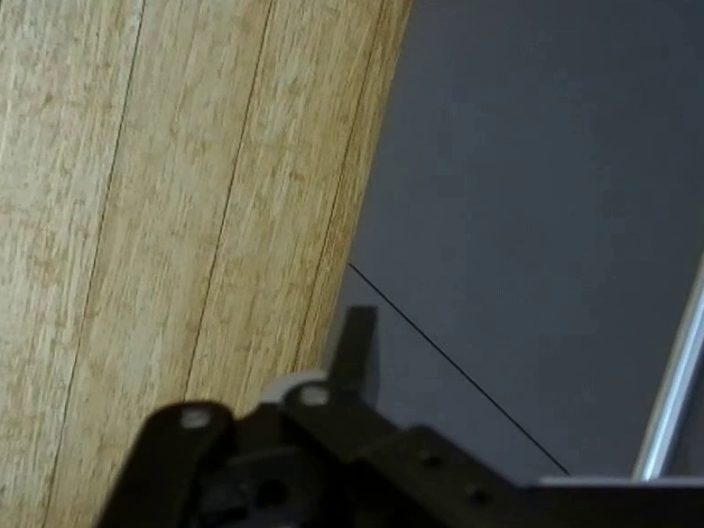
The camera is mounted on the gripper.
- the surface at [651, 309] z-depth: 0.328 m.
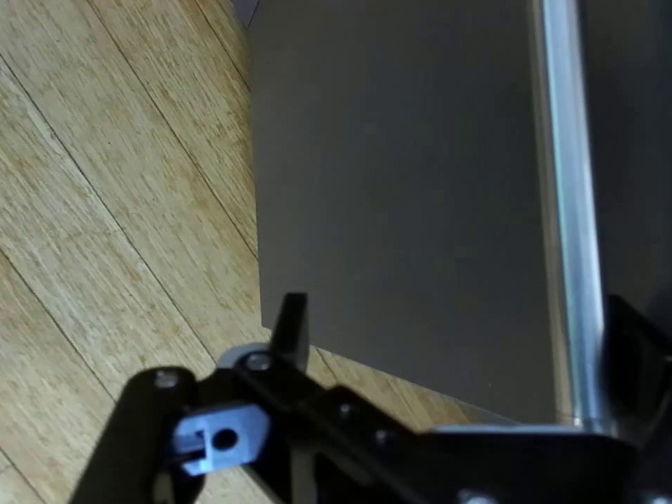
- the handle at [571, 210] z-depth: 0.136 m.
